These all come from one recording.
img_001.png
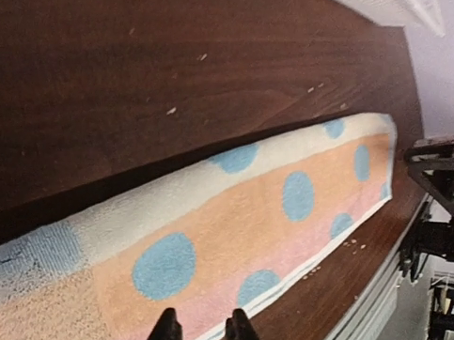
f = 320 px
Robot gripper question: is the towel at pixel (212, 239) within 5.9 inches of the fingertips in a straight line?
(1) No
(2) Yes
2
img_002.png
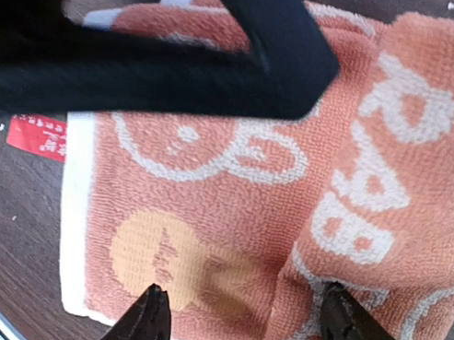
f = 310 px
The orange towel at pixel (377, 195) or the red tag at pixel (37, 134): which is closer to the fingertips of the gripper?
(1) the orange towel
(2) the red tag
1
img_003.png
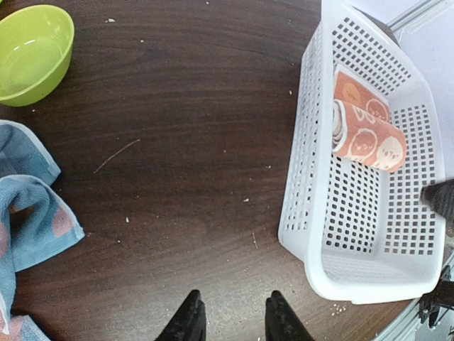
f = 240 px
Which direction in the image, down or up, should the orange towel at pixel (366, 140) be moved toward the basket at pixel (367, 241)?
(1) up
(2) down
2
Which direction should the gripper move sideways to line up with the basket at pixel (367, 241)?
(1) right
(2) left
1
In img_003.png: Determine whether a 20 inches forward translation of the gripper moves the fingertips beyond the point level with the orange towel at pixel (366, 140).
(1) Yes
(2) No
1
